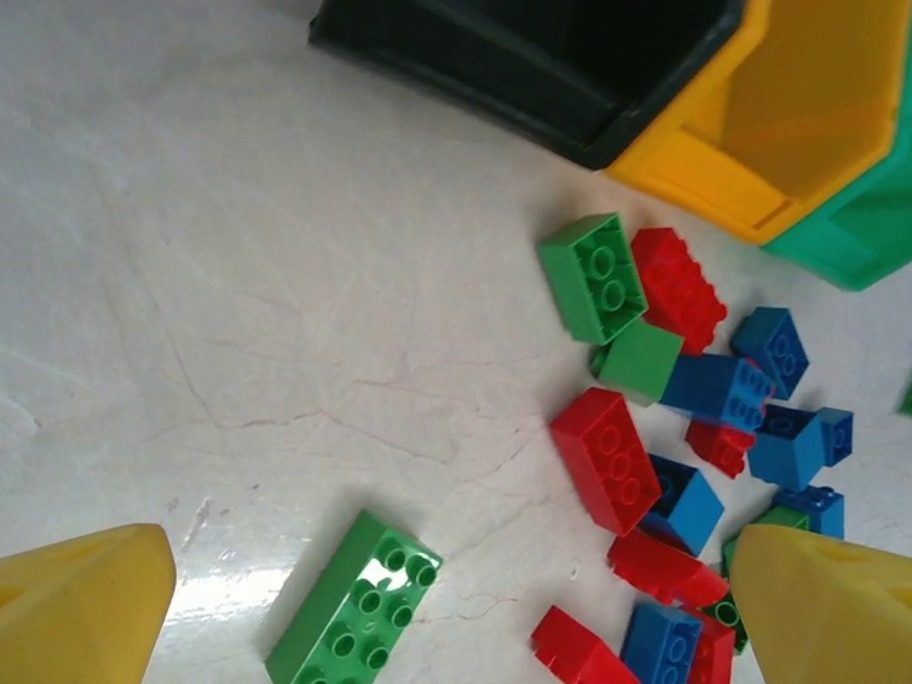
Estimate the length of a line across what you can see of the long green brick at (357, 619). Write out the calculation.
Real size ≈ 3.6 cm
Edge pixels: (311, 590), (395, 644)
Size in pixels = √((395 - 311)² + (644 - 590)²) = 100 px
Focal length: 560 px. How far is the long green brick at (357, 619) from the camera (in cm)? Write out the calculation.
Distance from the camera = focal length × real size / size in pixels = 560 × 3.6 / 100 = 20.2 cm
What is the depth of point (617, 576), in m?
0.288
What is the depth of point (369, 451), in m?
0.211
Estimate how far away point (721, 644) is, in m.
0.307
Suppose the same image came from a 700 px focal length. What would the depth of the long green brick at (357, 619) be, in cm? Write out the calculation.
Distance from the camera = focal length × real size / size in pixels = 700 × 3.6 / 100 = 25.2 cm
